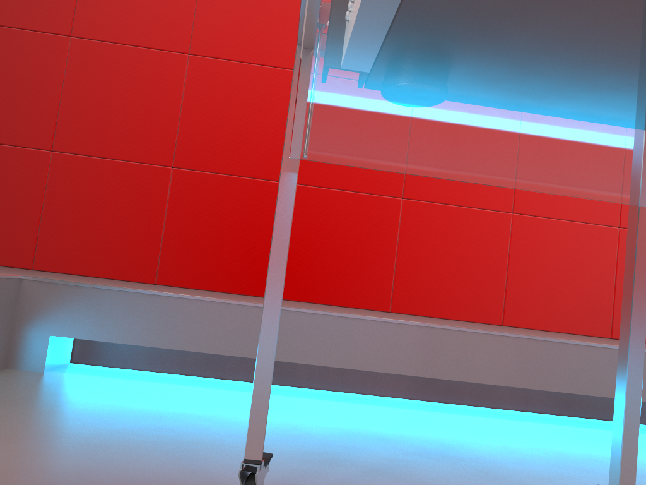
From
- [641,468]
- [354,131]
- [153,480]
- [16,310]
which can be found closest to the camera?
[354,131]

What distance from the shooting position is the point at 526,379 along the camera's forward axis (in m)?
1.62

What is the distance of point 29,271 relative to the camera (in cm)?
204

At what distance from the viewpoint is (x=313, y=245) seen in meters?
2.40

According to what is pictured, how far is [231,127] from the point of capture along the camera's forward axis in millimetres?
2409

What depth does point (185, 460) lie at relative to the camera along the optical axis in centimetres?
94

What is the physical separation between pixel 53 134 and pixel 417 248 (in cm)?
162

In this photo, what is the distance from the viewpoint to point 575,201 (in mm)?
2517

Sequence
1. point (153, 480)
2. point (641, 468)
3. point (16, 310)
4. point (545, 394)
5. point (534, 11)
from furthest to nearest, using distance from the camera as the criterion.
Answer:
point (545, 394) > point (16, 310) > point (641, 468) > point (153, 480) > point (534, 11)

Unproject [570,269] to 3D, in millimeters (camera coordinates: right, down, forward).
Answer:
(1103, 122, 2491)

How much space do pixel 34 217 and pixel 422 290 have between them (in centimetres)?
166

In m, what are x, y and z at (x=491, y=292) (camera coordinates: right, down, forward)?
(0.74, 0.22, 2.45)

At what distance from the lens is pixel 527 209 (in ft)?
8.19

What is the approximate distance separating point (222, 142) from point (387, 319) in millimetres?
1204

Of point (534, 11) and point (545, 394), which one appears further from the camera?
point (545, 394)

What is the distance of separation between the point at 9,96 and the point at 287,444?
202 cm

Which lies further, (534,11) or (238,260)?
(238,260)

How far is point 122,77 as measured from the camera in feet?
7.83

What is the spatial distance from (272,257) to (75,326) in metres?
0.99

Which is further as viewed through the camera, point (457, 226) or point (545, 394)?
point (457, 226)

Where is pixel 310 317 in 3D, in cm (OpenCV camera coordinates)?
(-4, 21, 158)

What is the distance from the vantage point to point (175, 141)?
2.38m

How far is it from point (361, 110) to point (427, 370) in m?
1.22
